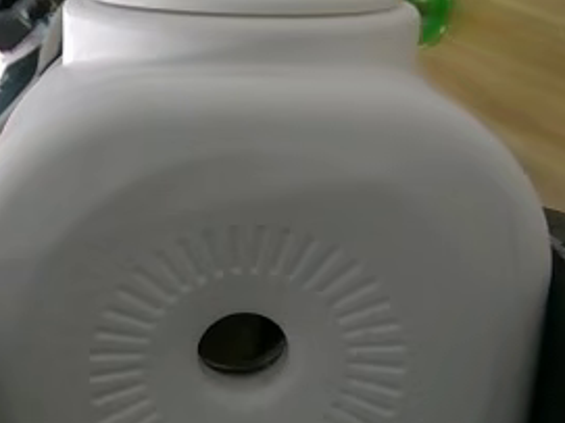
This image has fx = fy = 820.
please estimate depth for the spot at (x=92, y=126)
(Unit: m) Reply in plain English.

The spot at (x=92, y=126) lies at roughly 0.069m from the camera.

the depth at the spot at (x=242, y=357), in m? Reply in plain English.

The camera is separated from the spot at (x=242, y=357) by 0.082m.

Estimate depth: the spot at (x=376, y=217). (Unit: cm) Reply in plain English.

Looking through the camera, the spot at (x=376, y=217) is about 7.4cm away.

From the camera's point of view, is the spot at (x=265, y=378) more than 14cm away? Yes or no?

no

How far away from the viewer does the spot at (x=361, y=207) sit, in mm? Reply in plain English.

The range from the camera to the spot at (x=361, y=207) is 73mm.

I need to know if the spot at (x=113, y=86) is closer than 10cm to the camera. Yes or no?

yes

